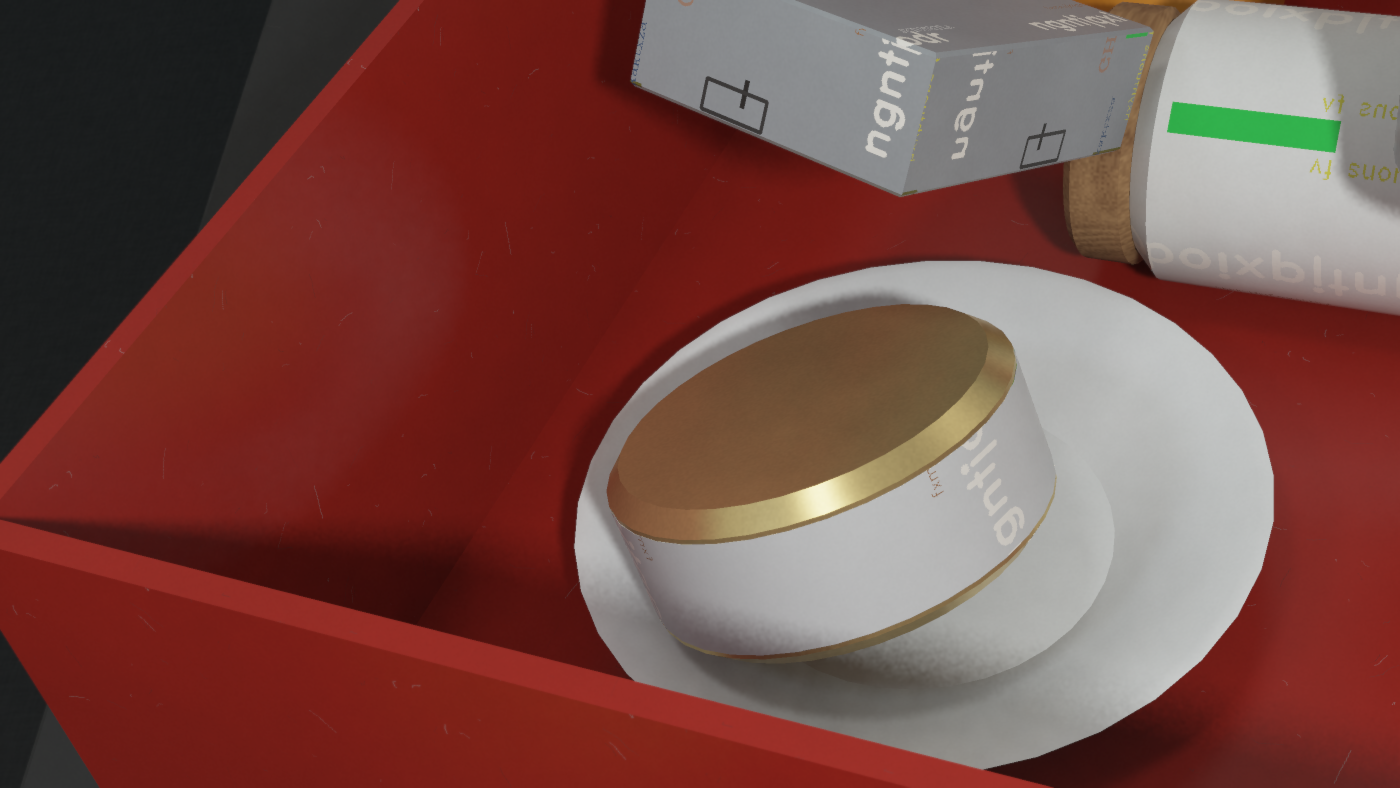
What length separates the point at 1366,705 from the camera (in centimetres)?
40.2

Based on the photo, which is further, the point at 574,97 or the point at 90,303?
the point at 90,303

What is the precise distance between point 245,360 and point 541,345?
0.112 metres

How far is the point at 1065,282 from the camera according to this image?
47.3cm

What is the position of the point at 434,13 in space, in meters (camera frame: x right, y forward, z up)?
(-0.053, 0.424, 0.077)

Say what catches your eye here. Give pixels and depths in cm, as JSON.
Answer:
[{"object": "can", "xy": [834, 484], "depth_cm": 37.7}, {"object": "jar", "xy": [1254, 156], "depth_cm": 44.3}]

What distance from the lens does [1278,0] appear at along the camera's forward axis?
0.517 meters

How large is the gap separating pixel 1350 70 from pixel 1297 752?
143 mm

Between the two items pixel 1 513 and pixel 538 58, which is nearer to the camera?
pixel 1 513

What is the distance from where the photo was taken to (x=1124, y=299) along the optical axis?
0.466m

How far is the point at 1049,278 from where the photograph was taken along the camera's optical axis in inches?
18.70

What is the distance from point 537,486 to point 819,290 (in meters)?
0.079

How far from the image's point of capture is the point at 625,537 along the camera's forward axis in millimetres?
407

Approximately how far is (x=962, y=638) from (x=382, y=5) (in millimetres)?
319

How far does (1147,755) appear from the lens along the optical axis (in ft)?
1.319

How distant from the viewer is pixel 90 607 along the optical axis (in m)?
0.327

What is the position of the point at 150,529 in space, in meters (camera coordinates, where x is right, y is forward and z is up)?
(-0.097, 0.370, -0.024)

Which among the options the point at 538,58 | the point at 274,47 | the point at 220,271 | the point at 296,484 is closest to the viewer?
the point at 220,271
